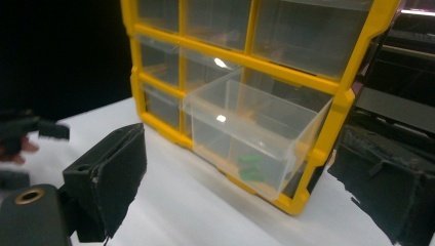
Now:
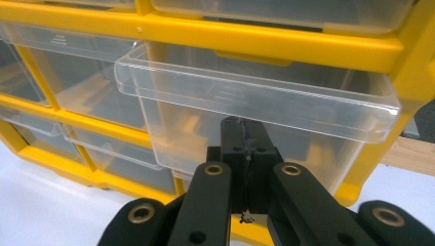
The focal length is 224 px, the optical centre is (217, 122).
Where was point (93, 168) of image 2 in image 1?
[181, 133]
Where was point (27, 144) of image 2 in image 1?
[146, 110]
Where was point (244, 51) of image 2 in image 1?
[283, 77]
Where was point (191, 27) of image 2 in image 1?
[264, 64]
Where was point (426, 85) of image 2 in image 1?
[345, 100]
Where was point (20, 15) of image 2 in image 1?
[191, 46]
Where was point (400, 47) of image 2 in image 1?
[338, 85]
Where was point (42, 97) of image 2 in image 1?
[176, 83]
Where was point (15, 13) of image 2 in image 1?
[190, 45]
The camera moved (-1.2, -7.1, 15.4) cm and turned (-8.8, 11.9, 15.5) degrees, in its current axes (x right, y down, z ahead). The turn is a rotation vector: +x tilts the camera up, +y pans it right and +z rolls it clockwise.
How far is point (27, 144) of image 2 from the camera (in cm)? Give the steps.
Match in image 1: (146, 110)
Lens distortion: small
Corrected for the turn = (146, 110) rotated by (8.8, -11.9, -15.5) degrees = (84, 101)
Parallax in x = 84 - 27 = 57 px
Pixels from centre = 84 - 217 = -133 px
Depth = (focal length * move right - pixels from centre * move ahead) / parallax = (224 * (-1.2) - (-133) * 15.4) / 57 = (-268.8 - (-2048.2)) / 57 = 1779.4 / 57 = 31.2 cm
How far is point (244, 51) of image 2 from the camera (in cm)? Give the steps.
Match in image 1: (283, 77)
Lens distortion: small
Corrected for the turn = (283, 77) rotated by (8.8, -11.9, -15.5) degrees = (218, 32)
Parallax in x = 218 - 244 = -26 px
Pixels from centre = 218 - 217 = 1 px
Depth = (focal length * move right - pixels from centre * move ahead) / parallax = (224 * (-1.2) - 1 * 15.4) / (-26) = (-268.8 - 15.4) / (-26) = -284.2 / (-26) = 10.9 cm
